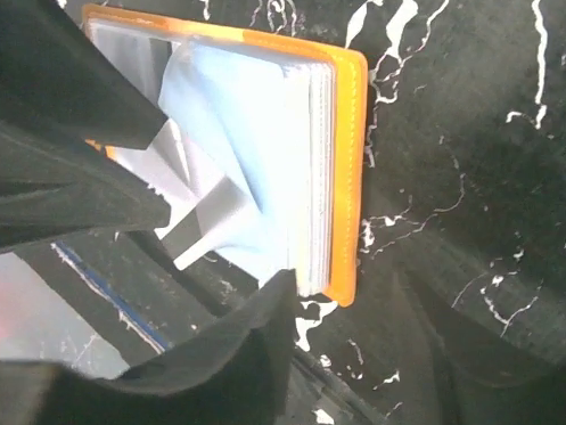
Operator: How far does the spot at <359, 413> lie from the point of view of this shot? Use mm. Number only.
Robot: 246
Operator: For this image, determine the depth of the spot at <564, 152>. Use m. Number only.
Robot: 0.133
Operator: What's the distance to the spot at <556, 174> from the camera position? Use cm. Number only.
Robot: 13.7
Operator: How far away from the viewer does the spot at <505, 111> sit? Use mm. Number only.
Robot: 140
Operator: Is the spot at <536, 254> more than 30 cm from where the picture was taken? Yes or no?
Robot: no
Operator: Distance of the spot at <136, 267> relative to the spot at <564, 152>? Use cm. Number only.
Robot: 26.9
